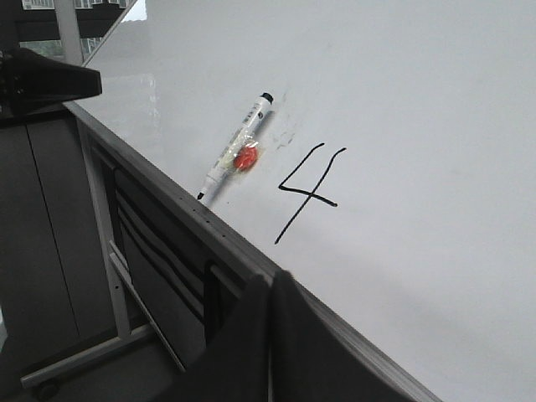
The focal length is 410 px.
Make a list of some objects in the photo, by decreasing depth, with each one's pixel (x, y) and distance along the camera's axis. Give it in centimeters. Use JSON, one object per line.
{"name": "white marker pen", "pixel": [263, 103], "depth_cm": 42.4}
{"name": "red candy", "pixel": [247, 157], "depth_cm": 41.6}

